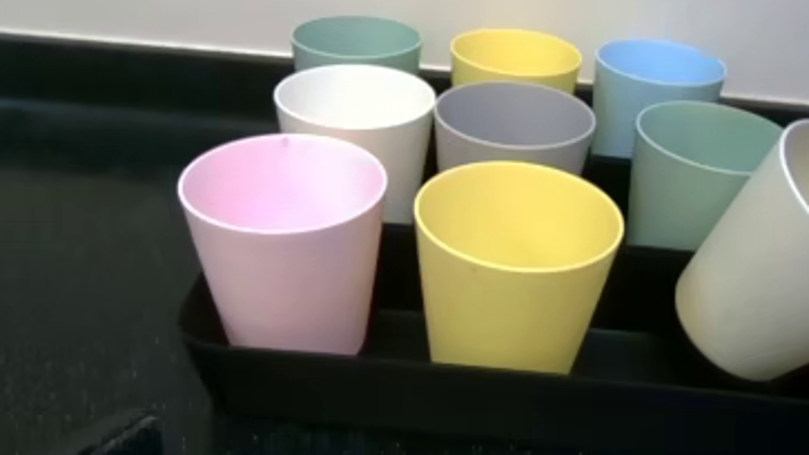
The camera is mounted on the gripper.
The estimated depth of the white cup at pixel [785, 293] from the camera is 24 centimetres.
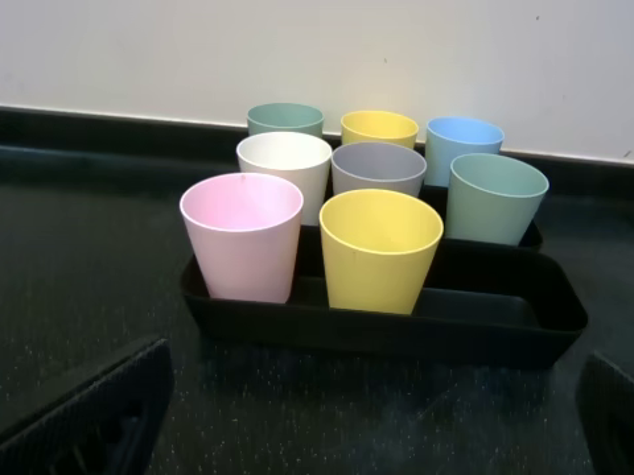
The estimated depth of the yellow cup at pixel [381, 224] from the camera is 29 centimetres.
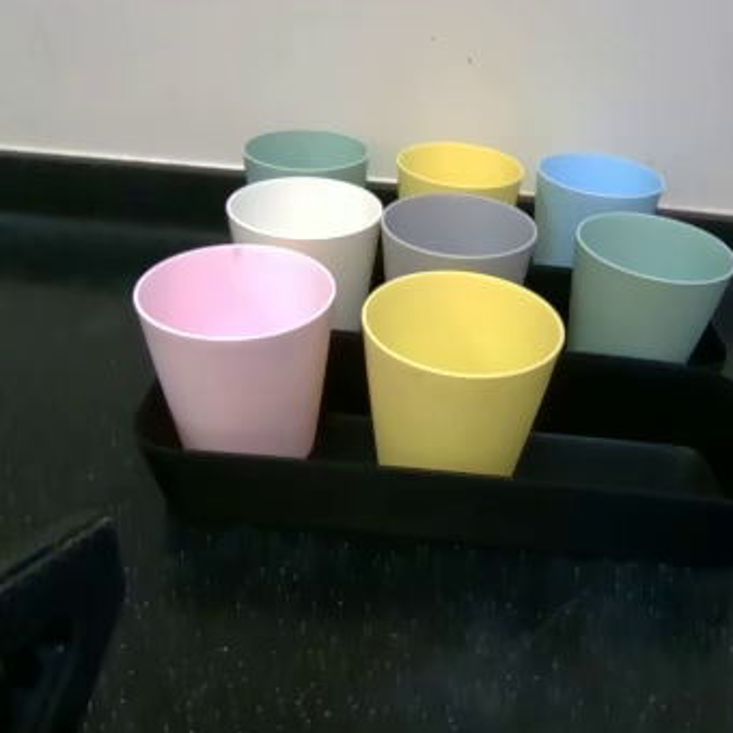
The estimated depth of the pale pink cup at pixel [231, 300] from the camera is 30 centimetres.
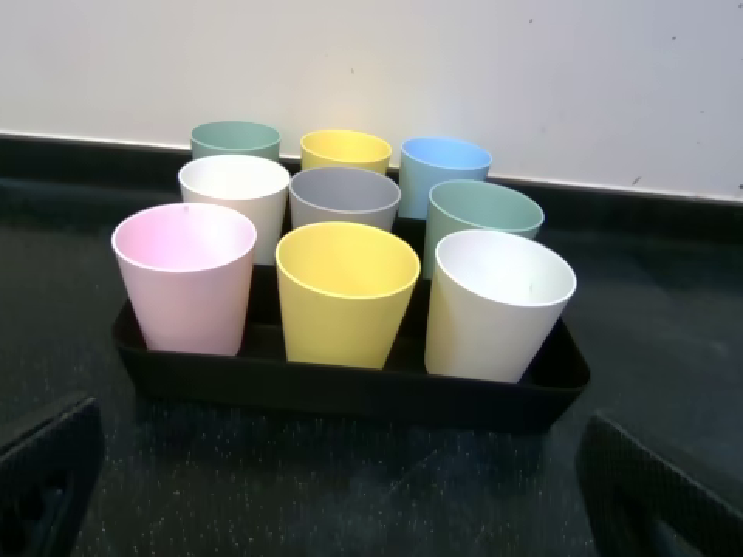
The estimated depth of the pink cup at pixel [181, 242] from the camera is 30 centimetres.
